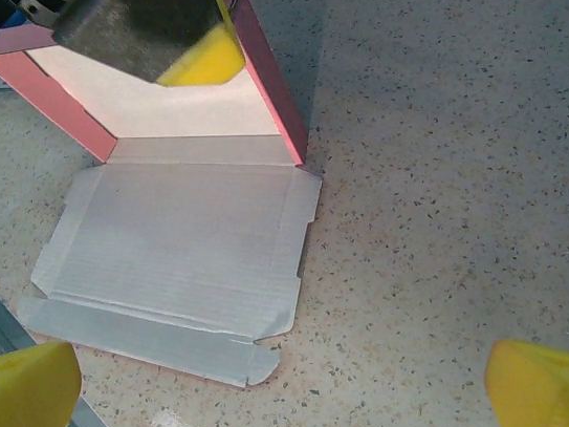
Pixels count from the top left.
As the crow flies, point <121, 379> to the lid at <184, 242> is 103 millimetres.
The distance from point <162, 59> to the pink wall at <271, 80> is 111 millimetres.
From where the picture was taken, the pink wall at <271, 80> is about 248 millimetres away.
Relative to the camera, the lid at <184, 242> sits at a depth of 309 millimetres.
